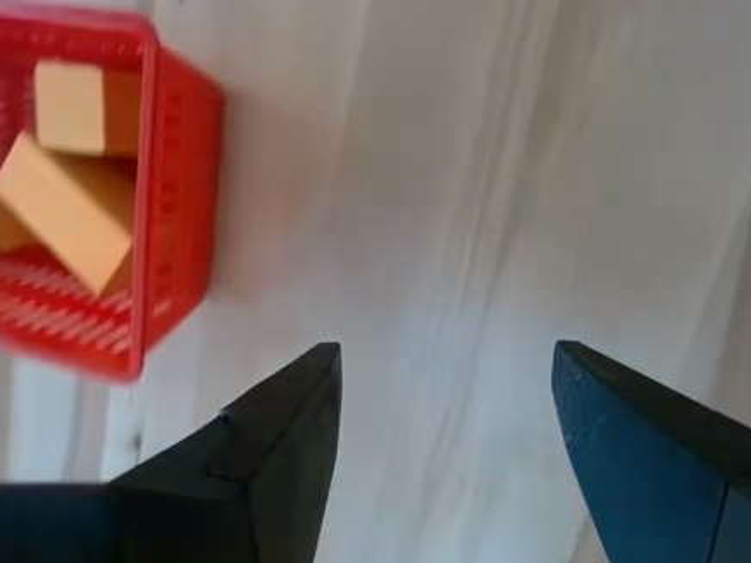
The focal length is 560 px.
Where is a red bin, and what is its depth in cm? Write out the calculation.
Location: (167, 166)
Endpoints: (14, 351), (40, 2)
Size in the image = sqrt((40 - 14)**2 + (351 - 2)**2) = 350 px
True size ~ 12.2 cm
Distance from the camera = focal length * true size / size in the image = 560 * 12.2 / 350 = 19.5 cm
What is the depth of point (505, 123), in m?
0.187
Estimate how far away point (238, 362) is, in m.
0.232
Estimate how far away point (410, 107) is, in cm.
19.5
